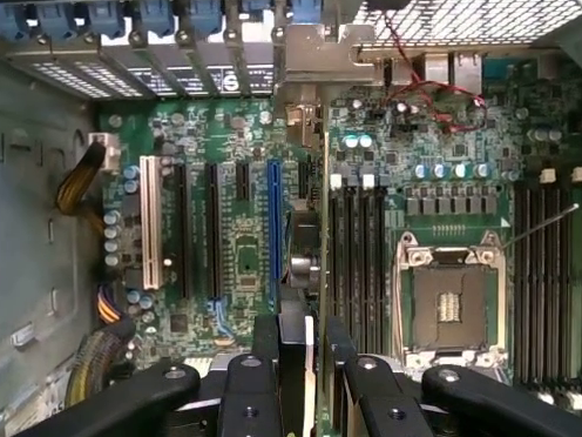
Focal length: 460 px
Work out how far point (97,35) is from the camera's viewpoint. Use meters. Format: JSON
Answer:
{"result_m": 0.190}
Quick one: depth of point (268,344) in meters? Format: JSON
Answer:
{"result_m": 0.128}
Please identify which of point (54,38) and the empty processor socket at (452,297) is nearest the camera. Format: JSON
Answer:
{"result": "point (54,38)"}
